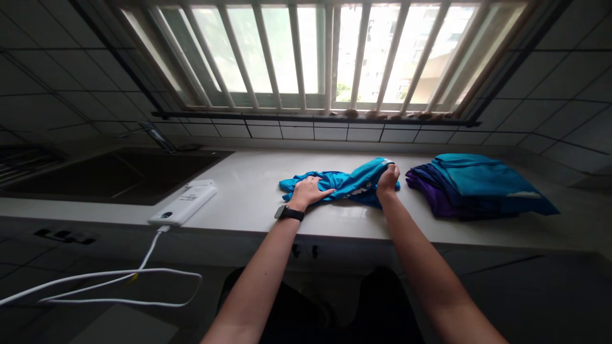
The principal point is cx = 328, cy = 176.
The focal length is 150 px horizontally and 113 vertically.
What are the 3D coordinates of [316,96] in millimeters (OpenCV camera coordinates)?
(-47, -407, 579)

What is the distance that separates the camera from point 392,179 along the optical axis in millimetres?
356

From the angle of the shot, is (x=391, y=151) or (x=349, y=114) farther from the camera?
(x=391, y=151)

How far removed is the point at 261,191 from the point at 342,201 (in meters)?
0.245

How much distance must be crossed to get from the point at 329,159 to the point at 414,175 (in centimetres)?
35.3

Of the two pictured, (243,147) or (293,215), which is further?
(243,147)

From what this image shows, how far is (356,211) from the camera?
40.6cm

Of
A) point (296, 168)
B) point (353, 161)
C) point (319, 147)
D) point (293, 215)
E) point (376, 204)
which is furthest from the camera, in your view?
point (319, 147)

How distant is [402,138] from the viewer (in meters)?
0.671

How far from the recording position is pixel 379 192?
37.0 centimetres

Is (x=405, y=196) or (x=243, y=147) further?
(x=243, y=147)

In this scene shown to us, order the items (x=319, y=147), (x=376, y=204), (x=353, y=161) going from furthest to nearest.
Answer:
(x=319, y=147), (x=353, y=161), (x=376, y=204)

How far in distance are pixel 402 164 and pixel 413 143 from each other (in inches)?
6.70

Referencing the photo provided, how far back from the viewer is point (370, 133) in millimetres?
663

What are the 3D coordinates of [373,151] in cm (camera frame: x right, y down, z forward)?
(23.4, -17.5, 77.9)

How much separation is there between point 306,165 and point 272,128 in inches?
10.92

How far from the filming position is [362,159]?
69.9cm

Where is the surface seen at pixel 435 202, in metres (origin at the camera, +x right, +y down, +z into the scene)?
(0.278, 0.091, 0.392)

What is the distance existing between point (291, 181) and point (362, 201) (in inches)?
8.94

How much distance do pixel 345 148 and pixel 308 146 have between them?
17.9cm

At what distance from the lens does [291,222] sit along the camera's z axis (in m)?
0.314

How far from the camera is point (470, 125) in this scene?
59.9 cm

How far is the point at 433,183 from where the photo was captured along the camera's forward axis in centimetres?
42.5
